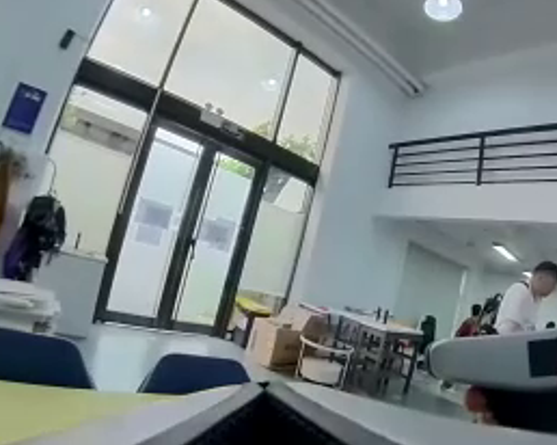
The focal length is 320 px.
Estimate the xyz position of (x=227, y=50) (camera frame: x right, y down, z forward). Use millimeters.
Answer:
(-655, -2301, 4039)

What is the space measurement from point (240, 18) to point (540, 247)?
19.481 ft

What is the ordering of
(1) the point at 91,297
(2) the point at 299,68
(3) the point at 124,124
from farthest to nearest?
(2) the point at 299,68
(3) the point at 124,124
(1) the point at 91,297

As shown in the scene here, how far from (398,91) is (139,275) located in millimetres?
5234

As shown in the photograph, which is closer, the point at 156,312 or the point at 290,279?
the point at 156,312

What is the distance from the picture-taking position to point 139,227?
11.349 ft

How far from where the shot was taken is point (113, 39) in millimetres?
3138

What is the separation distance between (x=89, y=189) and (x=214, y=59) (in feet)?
7.447

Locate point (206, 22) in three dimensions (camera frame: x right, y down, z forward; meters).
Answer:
(-0.915, -2.624, 3.827)

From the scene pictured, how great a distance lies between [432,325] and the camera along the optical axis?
6013 mm

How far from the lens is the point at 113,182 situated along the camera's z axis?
3.257 meters

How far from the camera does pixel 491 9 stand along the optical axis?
3.846 m

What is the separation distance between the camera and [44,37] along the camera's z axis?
8.257ft

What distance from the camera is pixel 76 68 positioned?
2.754 metres

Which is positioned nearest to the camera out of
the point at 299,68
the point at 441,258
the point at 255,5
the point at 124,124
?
the point at 124,124

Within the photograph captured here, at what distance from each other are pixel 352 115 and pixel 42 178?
4.335 metres

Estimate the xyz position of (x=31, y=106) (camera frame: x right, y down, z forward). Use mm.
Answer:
(-2303, -1103, 2502)

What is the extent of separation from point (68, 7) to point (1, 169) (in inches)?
75.38

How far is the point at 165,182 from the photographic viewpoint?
3634 mm

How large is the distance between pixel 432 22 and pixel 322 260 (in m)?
4.124

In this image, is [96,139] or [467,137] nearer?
[96,139]

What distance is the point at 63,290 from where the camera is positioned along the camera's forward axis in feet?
8.351
